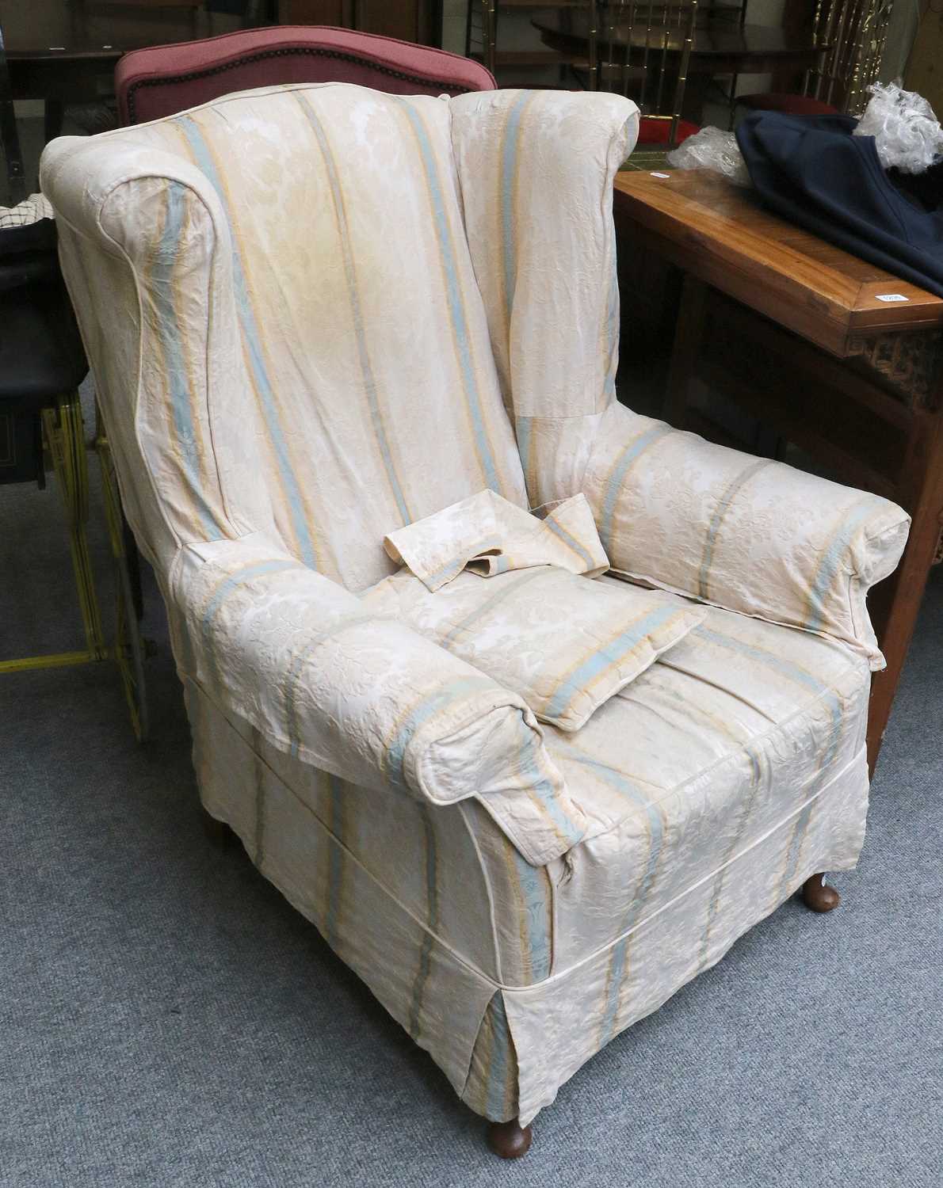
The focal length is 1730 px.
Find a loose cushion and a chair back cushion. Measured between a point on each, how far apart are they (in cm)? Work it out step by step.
Loose cushion: pixel (543, 632), depth: about 204.5 cm
Chair back cushion: pixel (294, 316), depth: about 213.8 cm
Gap across the image: about 49.4 cm
Depth gap = 213.8 - 204.5 = 9.3 cm
Total distance = sqrt(gap across the image^2 + depth gap^2) = sqrt(49.4^2 + 9.3^2) = 50.3 cm
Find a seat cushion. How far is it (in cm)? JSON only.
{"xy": [709, 774], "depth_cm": 192.3}
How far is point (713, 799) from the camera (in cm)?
191.9
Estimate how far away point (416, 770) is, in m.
1.680
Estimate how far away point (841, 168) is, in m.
2.286
